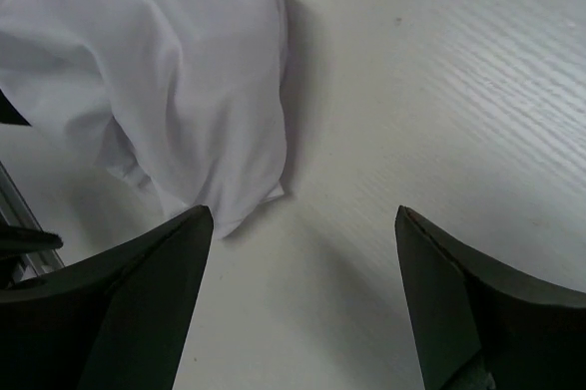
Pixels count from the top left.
- what's the side-to-side gap from the fingers to the white cloth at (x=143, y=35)
- Left by 7.5 centimeters
- Estimate the distance between the camera and the white cloth.
- About 17.8 centimeters
